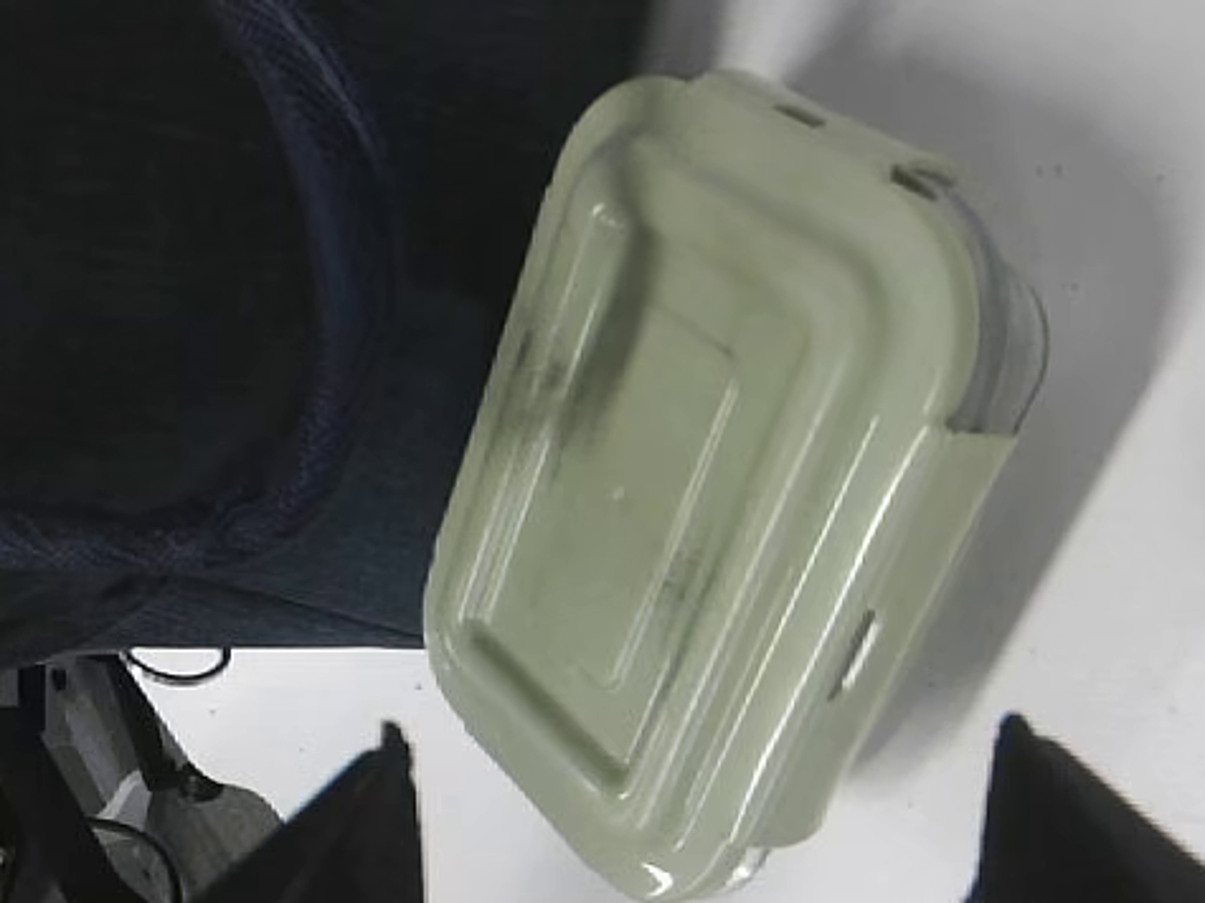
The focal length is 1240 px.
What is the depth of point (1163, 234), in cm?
22.3
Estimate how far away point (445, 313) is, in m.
0.27
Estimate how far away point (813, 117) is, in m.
0.21
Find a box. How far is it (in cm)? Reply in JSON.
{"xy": [706, 485], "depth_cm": 21.8}
